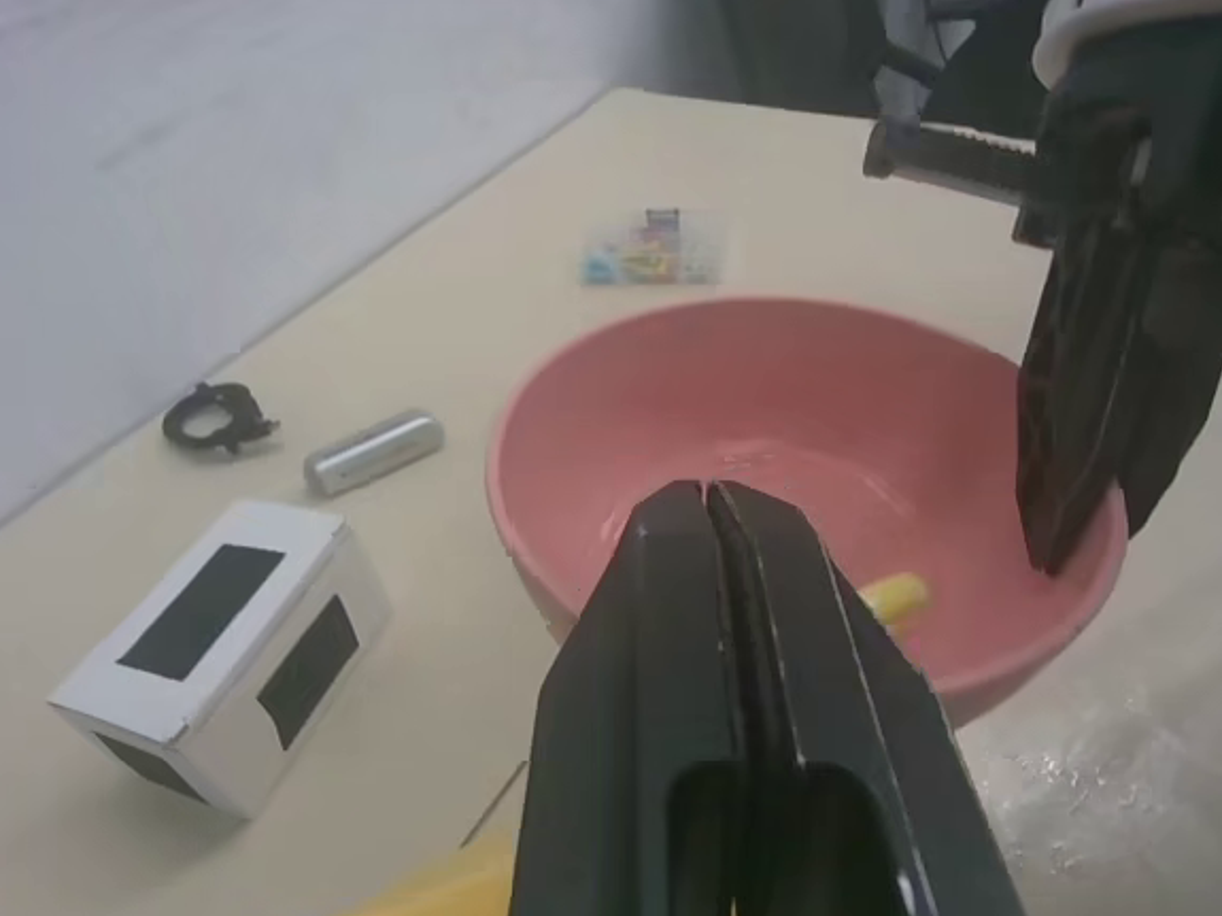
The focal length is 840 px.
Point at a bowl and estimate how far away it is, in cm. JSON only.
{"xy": [868, 417], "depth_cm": 25.2}
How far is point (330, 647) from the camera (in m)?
0.343
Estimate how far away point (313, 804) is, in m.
0.320
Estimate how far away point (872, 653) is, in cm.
6.5
